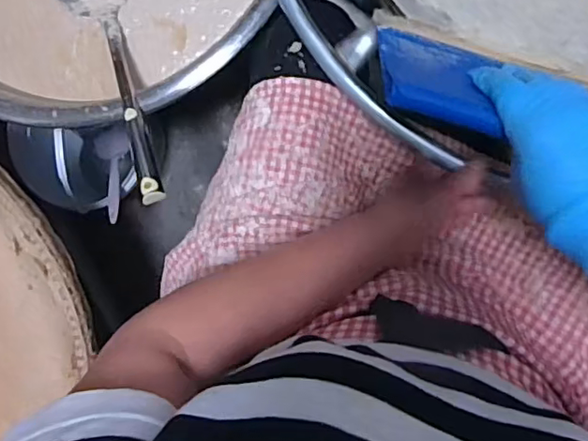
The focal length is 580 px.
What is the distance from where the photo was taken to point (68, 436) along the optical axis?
0.910ft

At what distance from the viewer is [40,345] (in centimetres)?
66.8

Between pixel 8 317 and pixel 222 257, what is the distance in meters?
0.33

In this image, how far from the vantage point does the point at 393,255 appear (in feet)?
1.60

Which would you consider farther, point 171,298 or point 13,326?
point 13,326

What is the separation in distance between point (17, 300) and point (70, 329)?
0.08 metres

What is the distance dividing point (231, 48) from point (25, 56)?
289 mm

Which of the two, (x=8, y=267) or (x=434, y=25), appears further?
(x=8, y=267)

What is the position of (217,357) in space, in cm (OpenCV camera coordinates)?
(-5.4, 9.5, 39.3)

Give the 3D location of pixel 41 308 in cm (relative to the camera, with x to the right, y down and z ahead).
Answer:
(-30.5, 10.6, 66.9)

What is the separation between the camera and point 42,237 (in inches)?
25.56

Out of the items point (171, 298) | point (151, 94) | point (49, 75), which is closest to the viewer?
point (171, 298)

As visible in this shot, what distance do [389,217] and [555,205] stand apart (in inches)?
5.44

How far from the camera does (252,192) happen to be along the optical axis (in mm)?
554

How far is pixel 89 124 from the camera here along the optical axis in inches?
25.87

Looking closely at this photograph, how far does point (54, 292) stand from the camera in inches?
26.13

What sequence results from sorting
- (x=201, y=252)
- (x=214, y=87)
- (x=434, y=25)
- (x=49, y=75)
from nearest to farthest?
(x=434, y=25) < (x=201, y=252) < (x=49, y=75) < (x=214, y=87)

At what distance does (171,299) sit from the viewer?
39.0 cm

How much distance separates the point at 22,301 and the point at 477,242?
1.731 feet

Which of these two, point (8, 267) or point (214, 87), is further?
point (214, 87)

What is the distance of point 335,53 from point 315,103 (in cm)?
5.9

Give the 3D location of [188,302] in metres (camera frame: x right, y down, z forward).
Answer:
(-0.074, 0.057, 0.395)

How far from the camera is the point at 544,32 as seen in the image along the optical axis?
18.90 inches
